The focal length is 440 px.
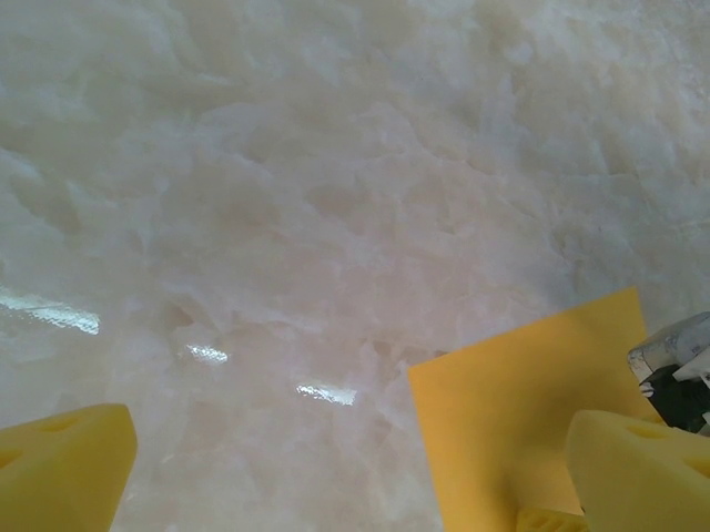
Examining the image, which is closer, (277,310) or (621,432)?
(621,432)

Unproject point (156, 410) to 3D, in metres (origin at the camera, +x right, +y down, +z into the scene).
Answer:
(-0.076, 0.056, 0.173)

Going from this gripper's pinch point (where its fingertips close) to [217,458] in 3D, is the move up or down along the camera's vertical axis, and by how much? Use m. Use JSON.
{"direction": "down", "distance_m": 0.044}

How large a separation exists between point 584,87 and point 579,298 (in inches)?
5.88

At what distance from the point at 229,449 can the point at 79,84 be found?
162mm

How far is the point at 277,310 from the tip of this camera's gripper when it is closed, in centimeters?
11.0

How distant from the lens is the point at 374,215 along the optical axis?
0.22 meters

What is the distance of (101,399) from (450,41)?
258 millimetres

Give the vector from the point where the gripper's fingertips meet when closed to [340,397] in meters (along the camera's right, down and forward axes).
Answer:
(-0.004, 0.026, 0.111)

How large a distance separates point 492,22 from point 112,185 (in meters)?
0.24

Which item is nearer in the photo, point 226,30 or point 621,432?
point 621,432

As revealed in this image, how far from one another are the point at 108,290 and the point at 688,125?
430 millimetres

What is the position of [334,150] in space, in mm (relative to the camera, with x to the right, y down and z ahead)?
(-7, -60, 218)

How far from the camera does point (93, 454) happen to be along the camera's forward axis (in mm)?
80

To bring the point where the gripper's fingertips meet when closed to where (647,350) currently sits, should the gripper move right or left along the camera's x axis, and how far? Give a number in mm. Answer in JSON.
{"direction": "right", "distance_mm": 115}

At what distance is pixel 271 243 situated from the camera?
0.656ft

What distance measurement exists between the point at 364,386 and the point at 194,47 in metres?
0.17

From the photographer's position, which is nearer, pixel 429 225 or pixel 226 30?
pixel 226 30

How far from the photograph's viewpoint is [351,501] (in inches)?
7.93

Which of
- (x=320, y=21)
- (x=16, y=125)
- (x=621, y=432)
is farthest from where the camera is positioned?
(x=320, y=21)

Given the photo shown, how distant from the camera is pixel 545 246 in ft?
0.89

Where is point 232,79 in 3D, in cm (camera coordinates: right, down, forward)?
(-5.3, -8.8, 20.1)

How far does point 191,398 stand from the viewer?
0.587 feet

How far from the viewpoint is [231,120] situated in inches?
7.82

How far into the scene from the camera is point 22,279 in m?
0.16

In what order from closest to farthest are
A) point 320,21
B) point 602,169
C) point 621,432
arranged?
point 621,432, point 320,21, point 602,169

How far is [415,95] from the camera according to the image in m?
0.24
